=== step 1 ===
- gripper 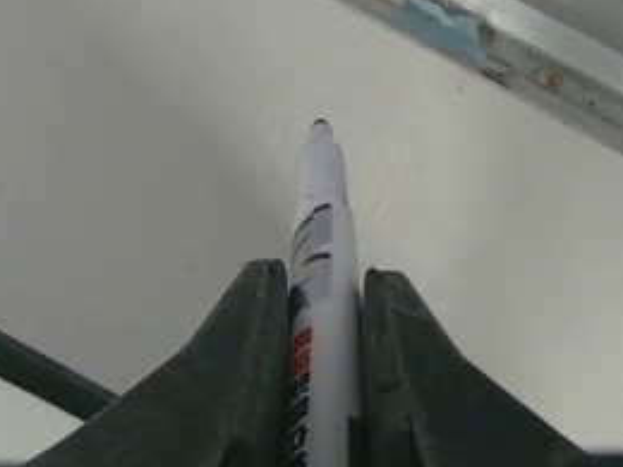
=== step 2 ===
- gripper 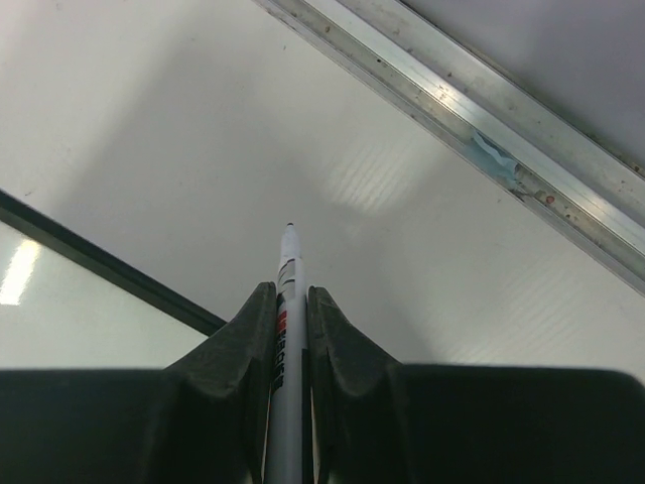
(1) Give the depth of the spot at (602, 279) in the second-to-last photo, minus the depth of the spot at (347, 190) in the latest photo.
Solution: 4.9 cm
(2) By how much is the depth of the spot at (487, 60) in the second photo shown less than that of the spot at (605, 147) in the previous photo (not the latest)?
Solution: 4.0 cm
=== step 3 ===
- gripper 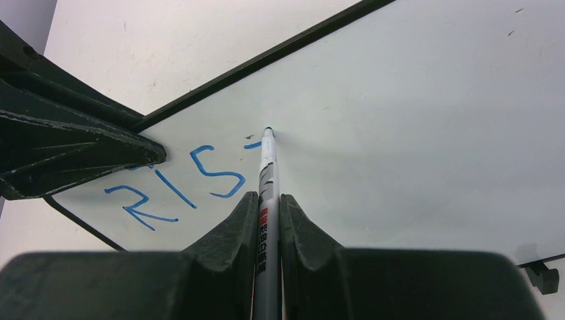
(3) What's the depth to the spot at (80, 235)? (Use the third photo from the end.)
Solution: 29.3 cm
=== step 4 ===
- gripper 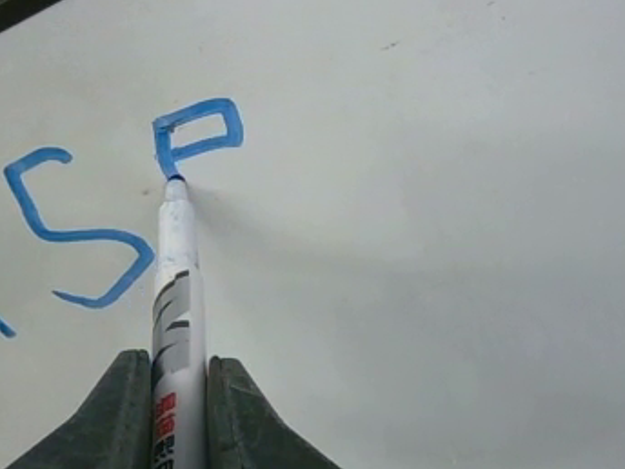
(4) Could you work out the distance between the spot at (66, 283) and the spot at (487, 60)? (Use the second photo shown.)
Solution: 29.0 cm
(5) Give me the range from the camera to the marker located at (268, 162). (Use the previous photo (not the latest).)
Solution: 15.1 cm
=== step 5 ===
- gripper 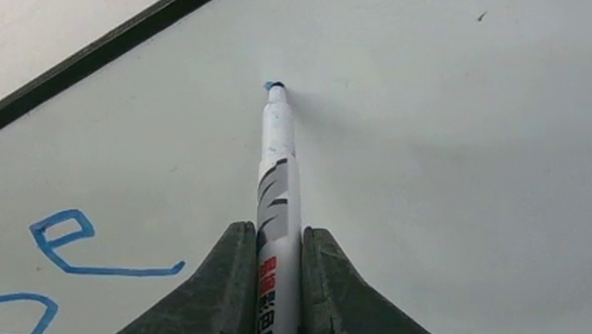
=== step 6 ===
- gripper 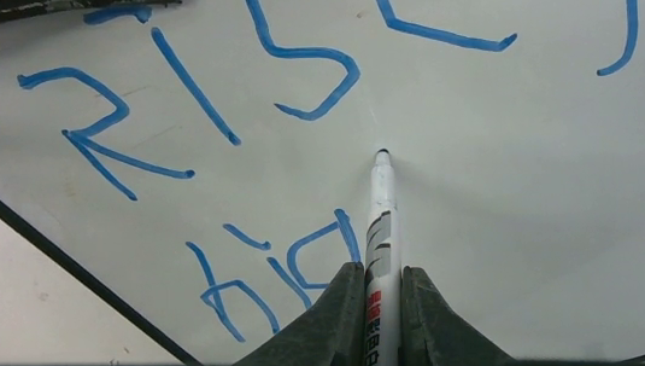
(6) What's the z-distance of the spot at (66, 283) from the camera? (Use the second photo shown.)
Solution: 28.3 cm
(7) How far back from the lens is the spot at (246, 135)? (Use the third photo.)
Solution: 18.1 cm
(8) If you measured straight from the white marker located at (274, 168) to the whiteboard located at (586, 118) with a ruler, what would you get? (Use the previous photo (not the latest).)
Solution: 10.2 cm
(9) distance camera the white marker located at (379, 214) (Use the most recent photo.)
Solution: 15.4 cm
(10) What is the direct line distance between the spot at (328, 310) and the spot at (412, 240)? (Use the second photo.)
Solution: 11.4 cm
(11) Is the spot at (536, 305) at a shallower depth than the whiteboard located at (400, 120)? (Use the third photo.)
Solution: yes
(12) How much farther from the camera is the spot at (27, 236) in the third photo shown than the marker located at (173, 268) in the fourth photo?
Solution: 38.8 cm
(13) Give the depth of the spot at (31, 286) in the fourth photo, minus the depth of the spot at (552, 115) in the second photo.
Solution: -3.9 cm
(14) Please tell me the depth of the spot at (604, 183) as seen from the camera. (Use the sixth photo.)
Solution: 18.7 cm
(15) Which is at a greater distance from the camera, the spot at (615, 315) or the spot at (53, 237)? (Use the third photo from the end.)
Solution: the spot at (615, 315)
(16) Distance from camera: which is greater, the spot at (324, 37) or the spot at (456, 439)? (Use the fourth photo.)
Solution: the spot at (456, 439)
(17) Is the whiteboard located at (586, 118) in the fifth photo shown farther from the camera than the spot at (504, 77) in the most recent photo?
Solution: yes
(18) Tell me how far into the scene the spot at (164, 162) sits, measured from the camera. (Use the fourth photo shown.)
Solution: 17.0 cm
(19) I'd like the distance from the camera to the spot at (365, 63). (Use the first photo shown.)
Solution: 27.5 cm
